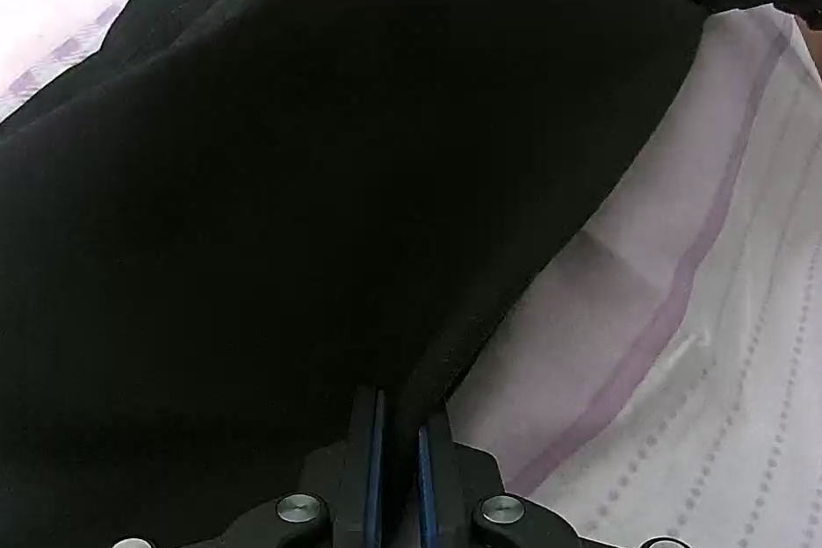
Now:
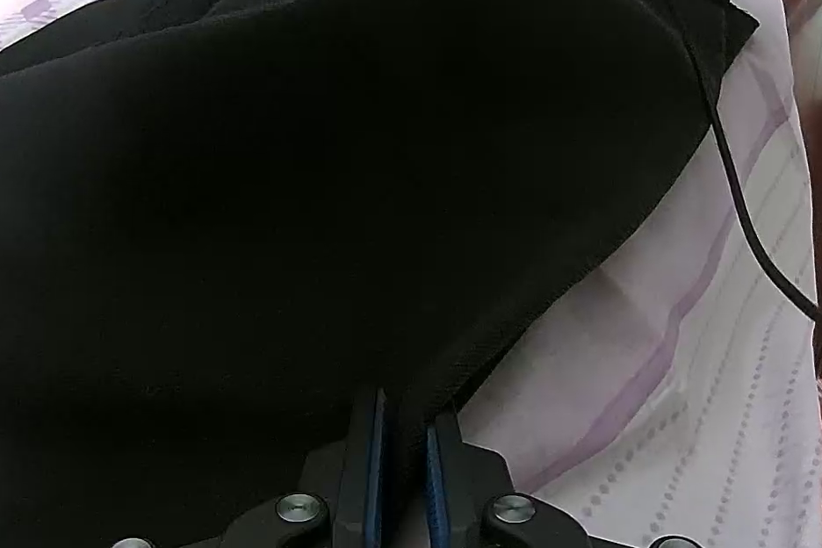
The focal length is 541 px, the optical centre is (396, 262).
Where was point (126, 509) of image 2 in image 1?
[133, 530]
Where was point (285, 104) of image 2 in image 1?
[234, 127]
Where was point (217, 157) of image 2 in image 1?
[178, 190]
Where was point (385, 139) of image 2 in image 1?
[338, 142]
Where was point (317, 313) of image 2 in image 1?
[290, 323]
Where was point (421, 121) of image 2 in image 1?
[373, 118]
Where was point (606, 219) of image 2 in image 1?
[586, 181]
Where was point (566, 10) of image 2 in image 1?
out of view
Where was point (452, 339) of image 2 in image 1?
[428, 329]
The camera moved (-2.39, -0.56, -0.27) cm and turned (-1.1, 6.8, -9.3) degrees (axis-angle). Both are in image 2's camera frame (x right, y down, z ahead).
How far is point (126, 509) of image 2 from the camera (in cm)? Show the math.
In image 1: (133, 530)
Lens distortion: too large to triangulate
Depth by eye: about 10.4 cm
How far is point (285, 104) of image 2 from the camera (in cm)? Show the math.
In image 1: (234, 127)
Lens distortion: too large to triangulate
Depth by eye: about 13.2 cm
